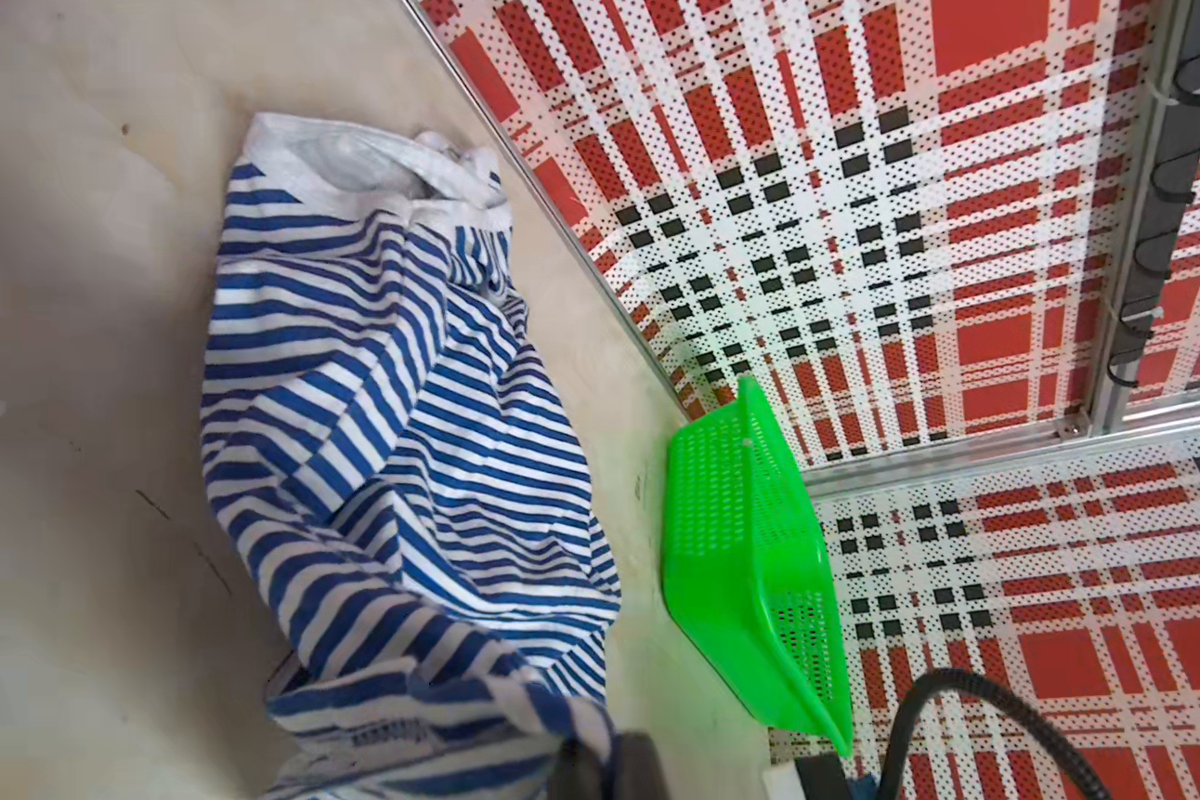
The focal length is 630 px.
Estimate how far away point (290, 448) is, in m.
0.212
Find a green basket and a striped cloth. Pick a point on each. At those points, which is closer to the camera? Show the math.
Green basket: pixel (744, 551), depth ≈ 50.2 cm
Striped cloth: pixel (397, 478), depth ≈ 26.6 cm
Compare the depths: 26.6 < 50.2
Answer: striped cloth
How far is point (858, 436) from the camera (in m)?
0.866
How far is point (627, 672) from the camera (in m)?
0.466
